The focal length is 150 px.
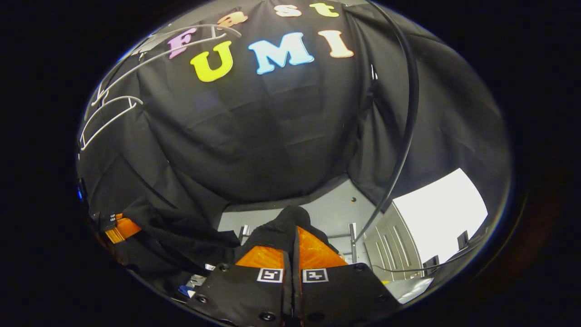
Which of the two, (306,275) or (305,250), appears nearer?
(306,275)

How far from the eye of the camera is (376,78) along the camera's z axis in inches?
28.70

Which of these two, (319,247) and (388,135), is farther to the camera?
(388,135)

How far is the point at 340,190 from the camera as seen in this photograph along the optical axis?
1.298 metres

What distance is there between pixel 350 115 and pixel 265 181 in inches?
37.14

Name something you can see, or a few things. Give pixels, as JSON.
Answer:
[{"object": "garment", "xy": [277, 229]}, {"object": "bright pale panel", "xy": [443, 213]}]

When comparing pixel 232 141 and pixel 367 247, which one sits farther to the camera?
pixel 232 141

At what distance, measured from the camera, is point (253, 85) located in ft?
2.627

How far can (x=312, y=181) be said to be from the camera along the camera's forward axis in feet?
4.329

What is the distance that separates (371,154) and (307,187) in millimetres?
677

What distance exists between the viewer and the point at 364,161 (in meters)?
1.174

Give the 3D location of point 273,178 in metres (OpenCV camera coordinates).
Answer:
(-0.156, 0.108, 1.225)

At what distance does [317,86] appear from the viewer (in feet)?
2.789

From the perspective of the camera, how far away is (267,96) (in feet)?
2.818

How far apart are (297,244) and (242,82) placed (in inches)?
40.58

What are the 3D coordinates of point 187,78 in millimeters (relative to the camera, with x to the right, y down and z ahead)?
(-757, -727, 655)

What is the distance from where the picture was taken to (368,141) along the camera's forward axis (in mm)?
1088

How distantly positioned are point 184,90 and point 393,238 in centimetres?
154.9
